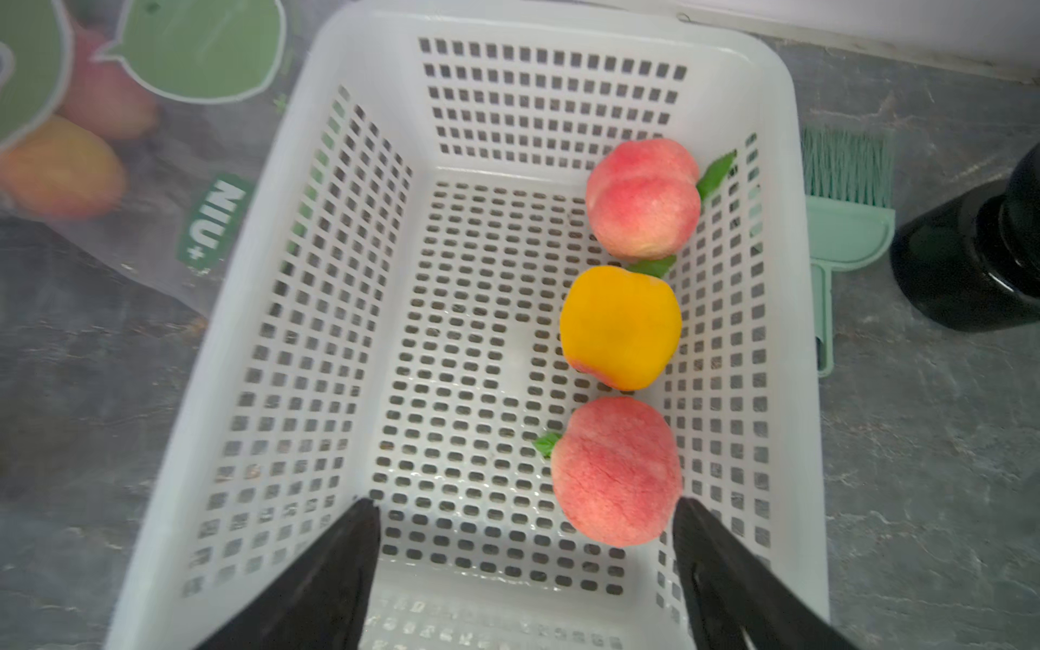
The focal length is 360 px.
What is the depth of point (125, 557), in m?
0.240
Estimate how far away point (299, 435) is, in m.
0.206
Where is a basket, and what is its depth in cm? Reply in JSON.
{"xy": [384, 377], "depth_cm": 26.2}
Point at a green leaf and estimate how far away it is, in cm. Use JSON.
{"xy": [716, 172], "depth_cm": 22.3}
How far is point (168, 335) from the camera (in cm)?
27.7
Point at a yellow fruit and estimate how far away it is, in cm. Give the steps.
Pixel: (619, 317)
Opposite edges: (563, 307), (676, 347)
Size in pixels = √((676 - 563)² + (347 - 307)²) = 120 px
Actual size ≈ 6.7 cm
Distance from the camera = focal length · actual size / size in pixels = 360 · 6.7 / 120 = 20.1 cm
